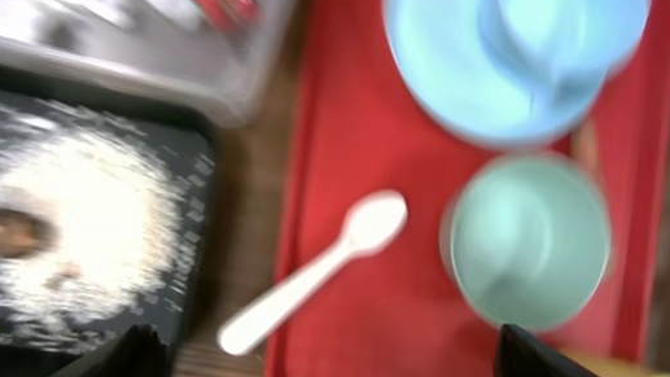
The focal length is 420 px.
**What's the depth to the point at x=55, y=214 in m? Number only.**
0.275

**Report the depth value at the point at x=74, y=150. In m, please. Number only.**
0.278

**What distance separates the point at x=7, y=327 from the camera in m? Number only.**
0.270

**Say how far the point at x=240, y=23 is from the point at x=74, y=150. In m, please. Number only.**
0.141

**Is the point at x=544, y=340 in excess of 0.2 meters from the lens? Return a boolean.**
True

